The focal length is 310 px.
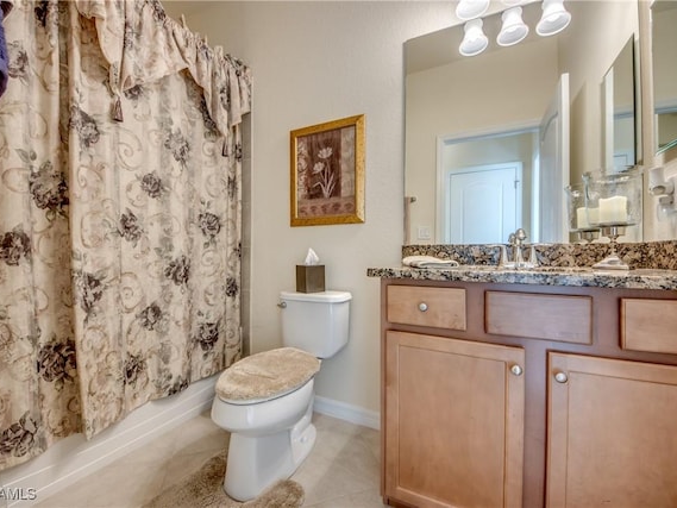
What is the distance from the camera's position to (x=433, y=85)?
1529 millimetres

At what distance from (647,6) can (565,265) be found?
0.92 meters

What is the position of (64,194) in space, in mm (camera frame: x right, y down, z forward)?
(-1066, -232, 1208)

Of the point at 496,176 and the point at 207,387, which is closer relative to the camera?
the point at 496,176

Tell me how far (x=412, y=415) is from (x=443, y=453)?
0.45 feet

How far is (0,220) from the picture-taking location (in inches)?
41.1

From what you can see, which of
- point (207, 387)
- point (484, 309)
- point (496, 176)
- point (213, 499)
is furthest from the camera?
point (207, 387)

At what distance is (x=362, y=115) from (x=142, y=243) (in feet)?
4.14

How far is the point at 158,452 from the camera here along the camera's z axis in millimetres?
1457

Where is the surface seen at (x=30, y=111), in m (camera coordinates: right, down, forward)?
(-1.11, -0.51, 1.11)

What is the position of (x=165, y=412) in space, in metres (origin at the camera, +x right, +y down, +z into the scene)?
(-0.90, 0.82, 1.62)

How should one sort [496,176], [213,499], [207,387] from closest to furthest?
[213,499], [496,176], [207,387]

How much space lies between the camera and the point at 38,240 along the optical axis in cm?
114

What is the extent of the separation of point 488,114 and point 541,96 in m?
0.21

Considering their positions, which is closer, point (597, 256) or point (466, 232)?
point (597, 256)

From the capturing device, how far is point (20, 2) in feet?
3.52

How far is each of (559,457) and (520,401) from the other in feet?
0.51

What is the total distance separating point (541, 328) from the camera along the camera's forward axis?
2.82ft

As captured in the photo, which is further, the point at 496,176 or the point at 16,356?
the point at 496,176

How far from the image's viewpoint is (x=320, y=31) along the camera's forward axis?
5.83 feet

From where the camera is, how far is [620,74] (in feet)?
3.85

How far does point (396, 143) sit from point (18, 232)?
62.2 inches

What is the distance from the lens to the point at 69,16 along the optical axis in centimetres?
121
